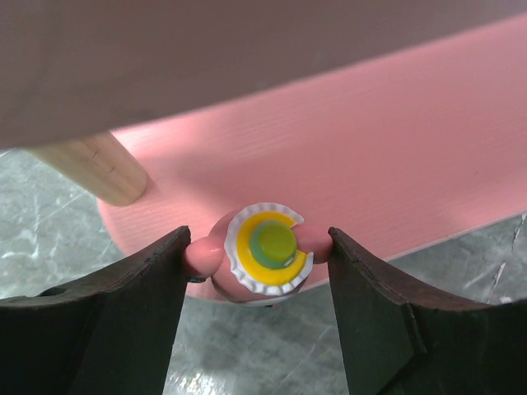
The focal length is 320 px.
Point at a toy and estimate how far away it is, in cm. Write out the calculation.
Pixel: (258, 254)
Edge pixels: (219, 294), (295, 212)
Apparent size = sqrt((295 - 219)^2 + (294 - 212)^2) = 112 px
Physical size ≈ 4.1 cm
Depth = focal length * physical size / apparent size = 320 * 4.1 / 112 = 11.7 cm
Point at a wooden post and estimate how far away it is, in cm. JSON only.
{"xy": [95, 162], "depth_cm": 14.5}
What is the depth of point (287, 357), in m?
0.176
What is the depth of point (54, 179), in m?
0.228
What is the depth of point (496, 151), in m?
0.183
